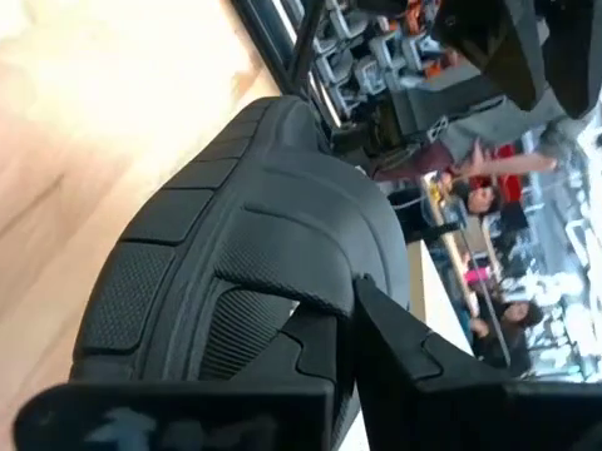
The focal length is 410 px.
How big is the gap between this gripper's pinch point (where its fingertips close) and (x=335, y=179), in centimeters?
3.8

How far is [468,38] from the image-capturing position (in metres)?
0.20

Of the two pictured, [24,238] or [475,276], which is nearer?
[24,238]

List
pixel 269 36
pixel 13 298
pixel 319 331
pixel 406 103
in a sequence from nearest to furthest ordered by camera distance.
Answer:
1. pixel 319 331
2. pixel 13 298
3. pixel 269 36
4. pixel 406 103

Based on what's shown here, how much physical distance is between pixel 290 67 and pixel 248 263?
0.46 metres

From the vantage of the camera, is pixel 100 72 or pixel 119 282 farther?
pixel 100 72

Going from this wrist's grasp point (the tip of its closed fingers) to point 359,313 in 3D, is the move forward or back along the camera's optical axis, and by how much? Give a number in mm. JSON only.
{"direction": "back", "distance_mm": 23}

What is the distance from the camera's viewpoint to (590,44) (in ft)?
0.56

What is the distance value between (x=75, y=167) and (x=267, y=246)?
0.18 metres

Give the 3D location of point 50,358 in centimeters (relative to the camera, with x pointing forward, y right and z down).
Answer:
(19.1, -11.8, 6.3)

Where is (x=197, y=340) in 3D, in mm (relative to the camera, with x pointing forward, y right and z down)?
(80, -20, 23)

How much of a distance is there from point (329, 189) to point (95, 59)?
22.0cm

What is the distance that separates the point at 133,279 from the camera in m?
0.09

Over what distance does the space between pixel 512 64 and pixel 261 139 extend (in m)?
0.12

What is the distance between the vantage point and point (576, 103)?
17.5 centimetres

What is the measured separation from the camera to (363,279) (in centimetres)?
10.5

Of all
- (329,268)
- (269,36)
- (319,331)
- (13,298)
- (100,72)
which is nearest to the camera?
(319,331)

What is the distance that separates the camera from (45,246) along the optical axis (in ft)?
0.66

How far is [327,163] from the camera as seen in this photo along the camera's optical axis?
5.26 inches

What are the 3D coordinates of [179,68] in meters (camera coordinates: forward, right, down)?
(0.339, -0.101, -0.131)

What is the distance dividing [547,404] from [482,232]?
2.96 metres

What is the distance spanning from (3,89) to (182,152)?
0.416 ft

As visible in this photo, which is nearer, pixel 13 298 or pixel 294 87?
pixel 13 298

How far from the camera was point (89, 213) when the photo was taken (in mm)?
229

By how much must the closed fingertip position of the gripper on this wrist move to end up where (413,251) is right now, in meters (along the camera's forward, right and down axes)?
(0.224, 0.081, 0.002)

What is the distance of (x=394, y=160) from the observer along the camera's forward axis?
23.11 inches

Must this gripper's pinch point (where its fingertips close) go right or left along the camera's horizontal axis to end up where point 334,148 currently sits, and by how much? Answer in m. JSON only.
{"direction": "right", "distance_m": 0.038}
